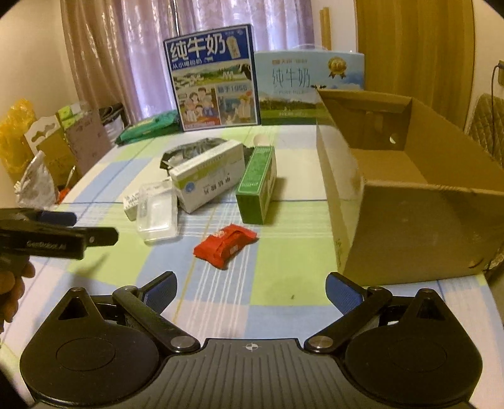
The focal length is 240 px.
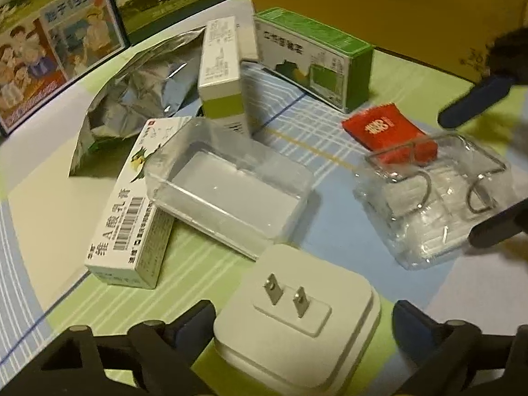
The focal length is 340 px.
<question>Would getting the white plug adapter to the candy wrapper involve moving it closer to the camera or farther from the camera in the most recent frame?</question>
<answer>farther</answer>
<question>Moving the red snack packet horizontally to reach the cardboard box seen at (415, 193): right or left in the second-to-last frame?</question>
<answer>right</answer>
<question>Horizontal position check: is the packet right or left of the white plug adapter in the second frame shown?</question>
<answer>right</answer>
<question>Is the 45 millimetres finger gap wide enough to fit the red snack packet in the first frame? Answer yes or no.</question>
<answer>yes</answer>
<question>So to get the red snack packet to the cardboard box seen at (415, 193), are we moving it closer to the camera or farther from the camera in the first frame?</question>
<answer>closer</answer>
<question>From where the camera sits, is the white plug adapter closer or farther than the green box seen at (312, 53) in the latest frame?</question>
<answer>closer</answer>
